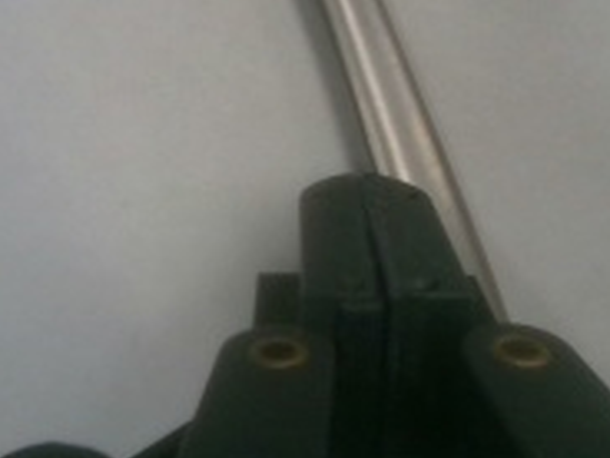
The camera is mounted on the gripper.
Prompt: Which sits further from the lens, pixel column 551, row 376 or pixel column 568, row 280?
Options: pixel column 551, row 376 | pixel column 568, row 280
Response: pixel column 568, row 280

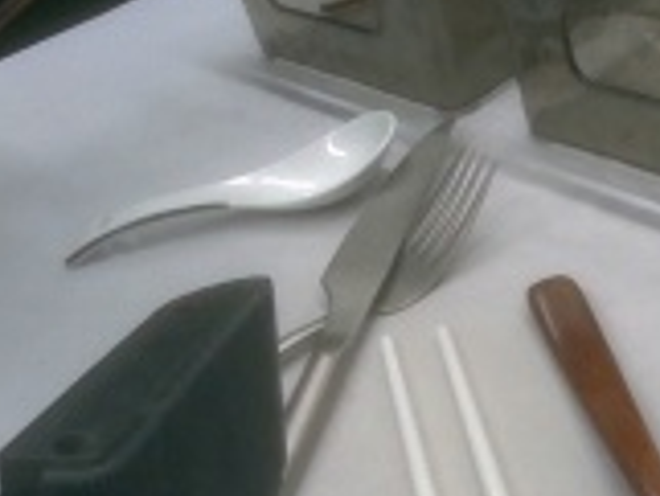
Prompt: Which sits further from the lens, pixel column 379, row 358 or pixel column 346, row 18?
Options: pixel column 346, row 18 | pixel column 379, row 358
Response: pixel column 346, row 18

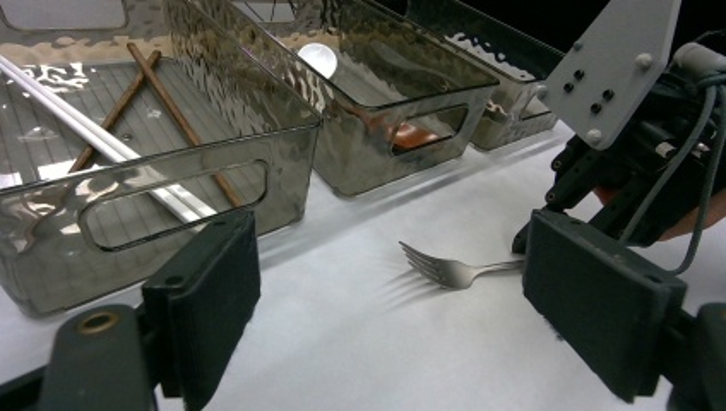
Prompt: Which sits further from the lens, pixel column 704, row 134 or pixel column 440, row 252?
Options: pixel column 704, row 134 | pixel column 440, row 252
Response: pixel column 440, row 252

